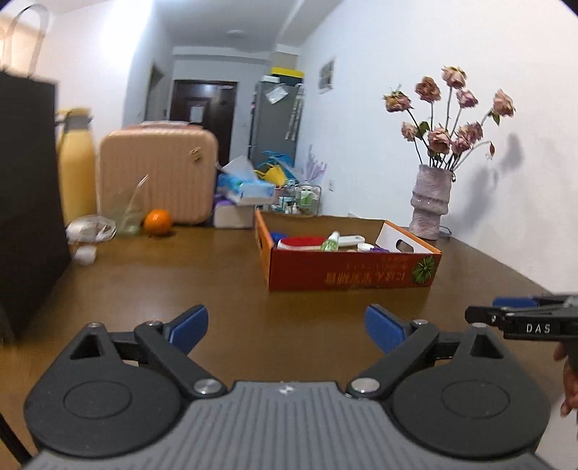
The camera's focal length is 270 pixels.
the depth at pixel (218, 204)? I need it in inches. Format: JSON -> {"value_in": 24.9}
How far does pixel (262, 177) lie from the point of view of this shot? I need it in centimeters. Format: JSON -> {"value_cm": 288.7}
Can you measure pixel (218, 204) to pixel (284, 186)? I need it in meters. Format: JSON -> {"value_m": 1.916}
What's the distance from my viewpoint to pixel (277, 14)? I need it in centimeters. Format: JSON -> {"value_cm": 241.6}
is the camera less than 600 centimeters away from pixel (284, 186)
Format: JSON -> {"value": true}
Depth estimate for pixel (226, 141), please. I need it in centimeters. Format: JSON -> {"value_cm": 443.4}
